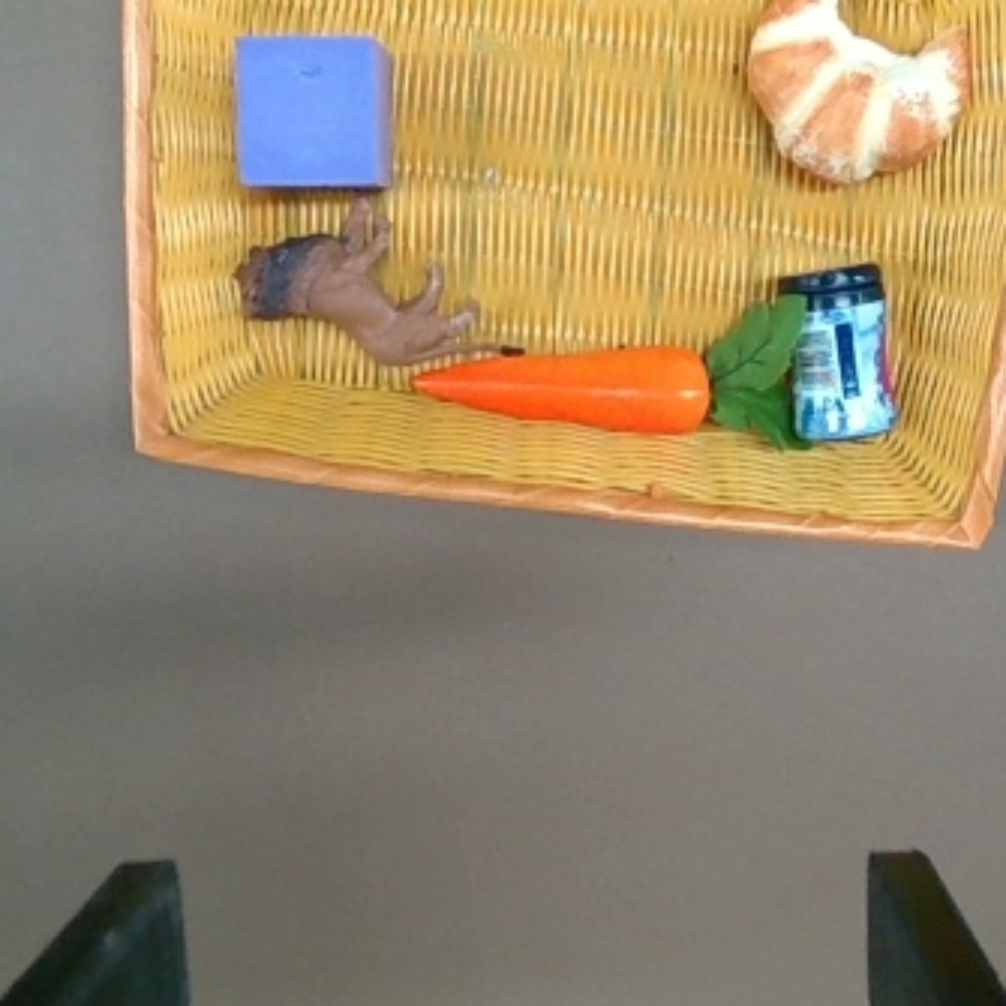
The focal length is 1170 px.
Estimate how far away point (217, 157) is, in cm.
53.5
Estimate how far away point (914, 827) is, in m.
0.61
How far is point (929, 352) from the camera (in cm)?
56.4
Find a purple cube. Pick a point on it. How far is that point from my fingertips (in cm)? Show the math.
Where the fingertips would meet: at (530, 872), depth: about 16.4 cm
Purple cube: at (316, 91), depth: about 49.5 cm
Ahead = object depth - fingertip depth = 49.5 - 16.4 = 33.1 cm
Right of the fingertips: about -11.3 cm
Down from the fingertips: about -21.2 cm
Straight-line distance = sqrt(ahead^2 + right^2 + down^2) = sqrt(33.1^2 + (-11.3)^2 + (-21.2)^2) = 40.9 cm
